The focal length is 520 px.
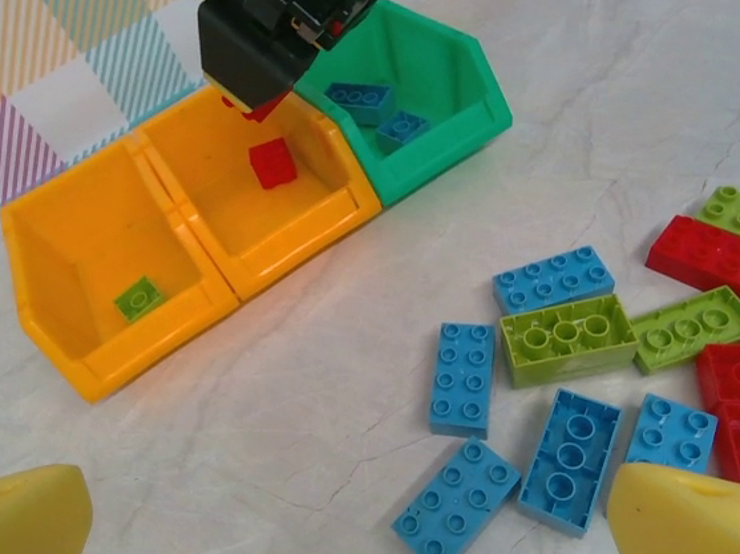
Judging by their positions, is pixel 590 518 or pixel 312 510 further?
pixel 312 510

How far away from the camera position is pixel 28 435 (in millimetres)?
358

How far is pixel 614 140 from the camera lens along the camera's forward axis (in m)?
0.403

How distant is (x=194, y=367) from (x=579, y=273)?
263 millimetres

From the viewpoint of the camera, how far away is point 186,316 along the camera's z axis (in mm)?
344

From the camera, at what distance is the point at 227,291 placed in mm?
349

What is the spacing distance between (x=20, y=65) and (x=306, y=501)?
1.689ft

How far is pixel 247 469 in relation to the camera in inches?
12.16

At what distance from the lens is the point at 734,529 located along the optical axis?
0.067 metres

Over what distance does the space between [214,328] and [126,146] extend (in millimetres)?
165

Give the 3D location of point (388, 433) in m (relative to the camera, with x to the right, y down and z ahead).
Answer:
(0.011, 0.092, 0.304)

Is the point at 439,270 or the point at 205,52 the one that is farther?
the point at 439,270

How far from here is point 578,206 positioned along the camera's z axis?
373 mm

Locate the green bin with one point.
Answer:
[465,88]

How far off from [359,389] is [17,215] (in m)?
0.302

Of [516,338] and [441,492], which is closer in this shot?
[441,492]

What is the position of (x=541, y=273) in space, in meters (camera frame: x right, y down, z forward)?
(0.104, -0.002, 0.324)

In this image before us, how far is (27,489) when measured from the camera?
75mm
